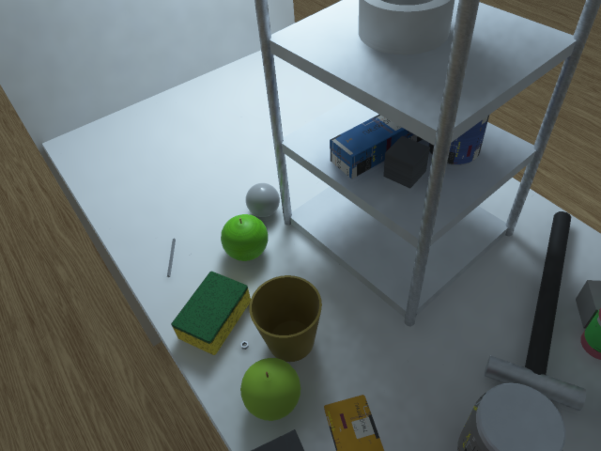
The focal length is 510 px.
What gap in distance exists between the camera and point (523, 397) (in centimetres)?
51.0

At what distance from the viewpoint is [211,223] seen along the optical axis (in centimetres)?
84.6

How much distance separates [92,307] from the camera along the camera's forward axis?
5.770ft

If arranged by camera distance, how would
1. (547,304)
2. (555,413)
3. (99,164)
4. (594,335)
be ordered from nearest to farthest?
(555,413)
(594,335)
(547,304)
(99,164)

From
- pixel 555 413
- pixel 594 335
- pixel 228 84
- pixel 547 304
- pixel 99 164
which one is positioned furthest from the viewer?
pixel 228 84

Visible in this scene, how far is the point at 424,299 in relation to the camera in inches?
27.61

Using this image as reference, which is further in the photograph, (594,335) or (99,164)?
(99,164)

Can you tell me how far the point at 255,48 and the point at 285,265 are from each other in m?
0.64

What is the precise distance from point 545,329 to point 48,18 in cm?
94.3

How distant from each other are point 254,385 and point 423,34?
432 mm

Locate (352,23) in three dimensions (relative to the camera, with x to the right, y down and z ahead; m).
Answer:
(0.062, -0.242, 0.603)

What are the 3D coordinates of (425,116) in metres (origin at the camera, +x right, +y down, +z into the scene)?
(0.118, -0.102, 0.475)

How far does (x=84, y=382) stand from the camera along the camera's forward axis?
1.57 m

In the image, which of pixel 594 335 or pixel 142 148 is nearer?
pixel 594 335

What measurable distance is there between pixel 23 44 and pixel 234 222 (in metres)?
0.52

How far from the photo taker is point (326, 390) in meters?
0.64

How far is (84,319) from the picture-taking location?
172.7cm

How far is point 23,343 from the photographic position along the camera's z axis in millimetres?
1682

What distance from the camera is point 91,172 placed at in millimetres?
953

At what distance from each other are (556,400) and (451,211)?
0.26 m

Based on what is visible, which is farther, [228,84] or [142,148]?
[228,84]

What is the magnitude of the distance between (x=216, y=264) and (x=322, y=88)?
0.50 meters

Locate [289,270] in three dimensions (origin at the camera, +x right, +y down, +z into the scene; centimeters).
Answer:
(-1.6, 6.8, 77.1)
